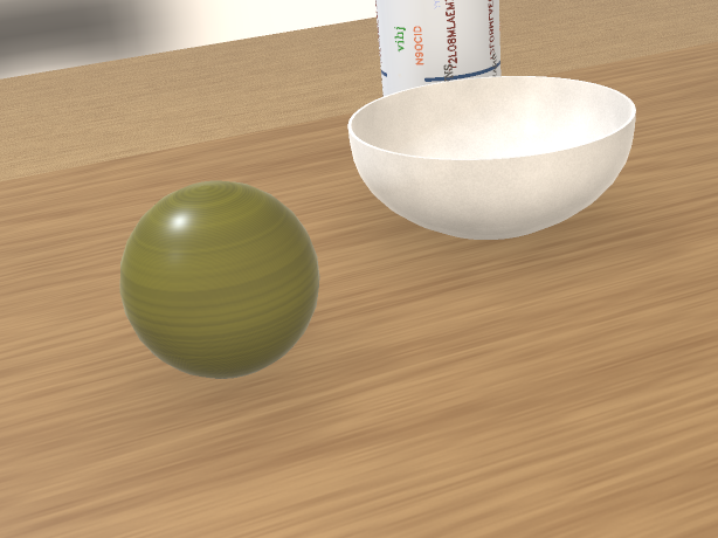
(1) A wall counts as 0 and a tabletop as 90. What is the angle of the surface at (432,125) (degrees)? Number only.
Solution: 21
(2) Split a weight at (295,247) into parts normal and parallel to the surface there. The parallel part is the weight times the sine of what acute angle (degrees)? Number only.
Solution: 63
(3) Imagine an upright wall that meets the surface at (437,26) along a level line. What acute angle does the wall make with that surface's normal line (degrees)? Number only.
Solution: 90
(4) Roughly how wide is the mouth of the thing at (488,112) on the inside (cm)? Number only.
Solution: 12
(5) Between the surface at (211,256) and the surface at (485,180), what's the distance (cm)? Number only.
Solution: 12
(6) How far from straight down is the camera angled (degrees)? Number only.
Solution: 64
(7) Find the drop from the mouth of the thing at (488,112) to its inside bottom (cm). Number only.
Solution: 5
